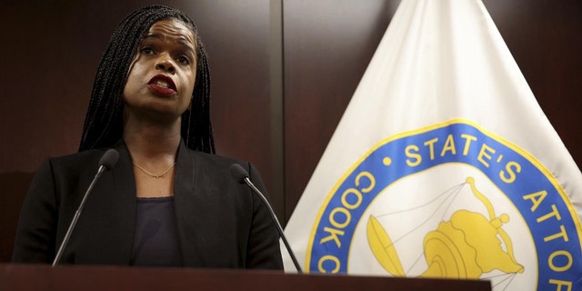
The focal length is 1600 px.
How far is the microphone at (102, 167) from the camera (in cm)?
277.9
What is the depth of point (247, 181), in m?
2.85
